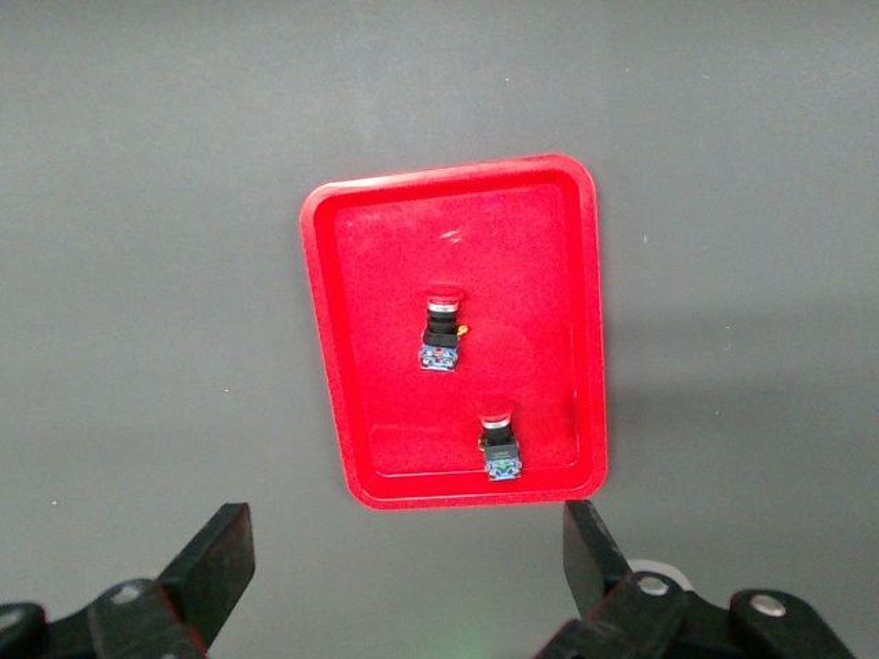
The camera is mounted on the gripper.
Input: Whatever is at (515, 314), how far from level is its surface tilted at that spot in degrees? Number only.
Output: 1
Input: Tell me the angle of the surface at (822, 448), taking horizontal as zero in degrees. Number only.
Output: 0
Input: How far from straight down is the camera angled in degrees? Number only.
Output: 15
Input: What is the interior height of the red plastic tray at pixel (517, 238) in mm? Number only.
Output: 21
